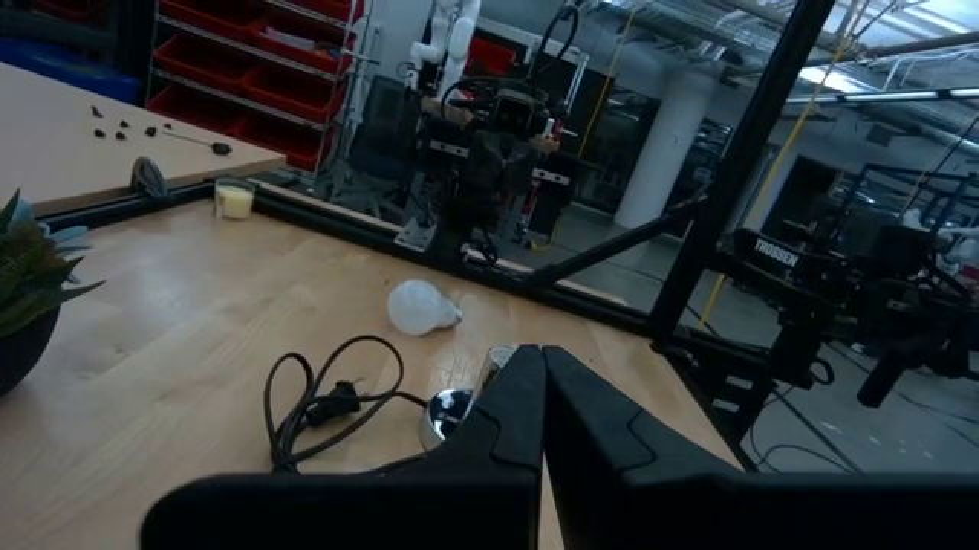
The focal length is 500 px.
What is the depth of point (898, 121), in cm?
428.4
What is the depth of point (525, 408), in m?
0.074
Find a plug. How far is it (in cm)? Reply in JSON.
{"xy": [341, 404], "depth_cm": 36.6}
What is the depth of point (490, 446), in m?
0.063
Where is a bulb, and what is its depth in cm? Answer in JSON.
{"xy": [422, 312], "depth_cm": 52.9}
